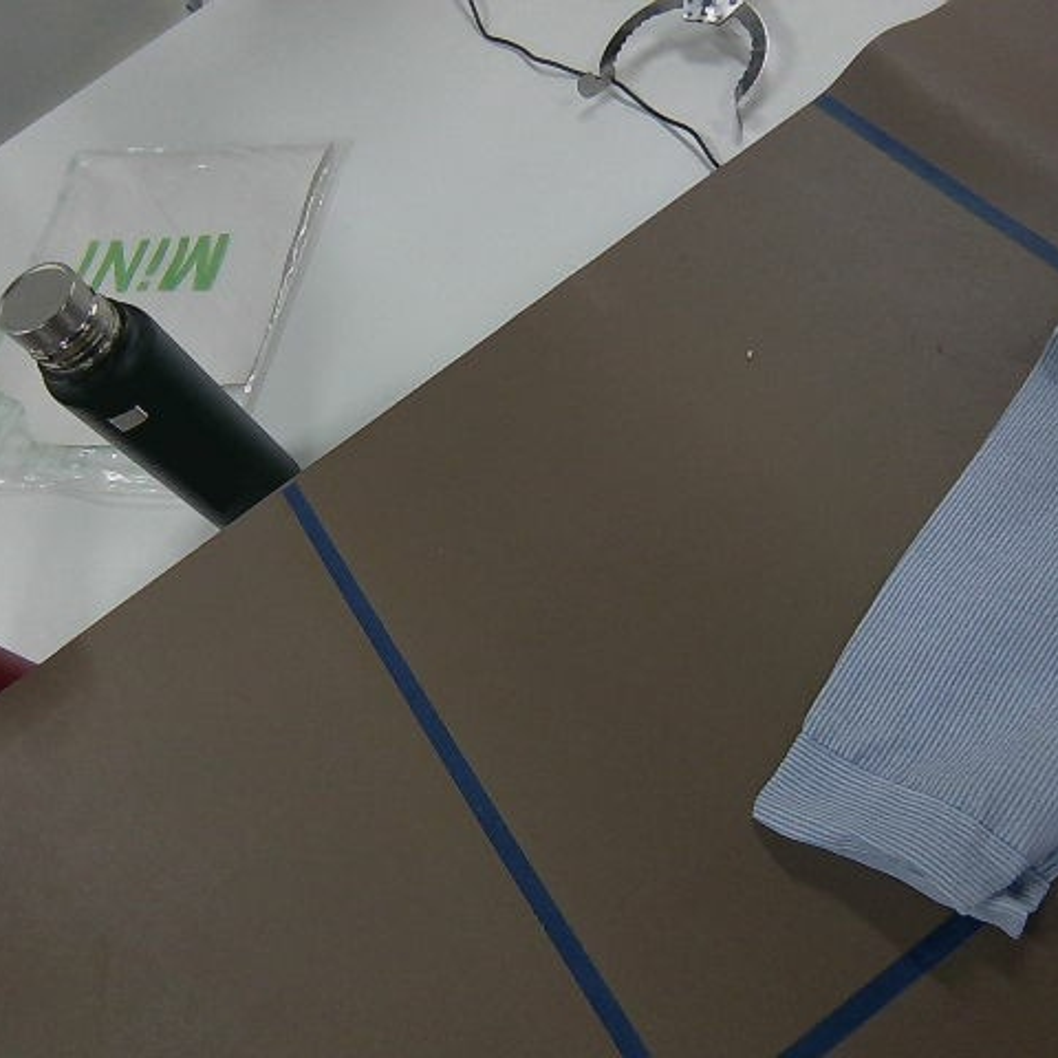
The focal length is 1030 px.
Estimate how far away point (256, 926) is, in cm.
48.8
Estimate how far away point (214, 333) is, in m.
0.831
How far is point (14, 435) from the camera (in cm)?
83.5
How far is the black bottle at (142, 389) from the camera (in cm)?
59.1
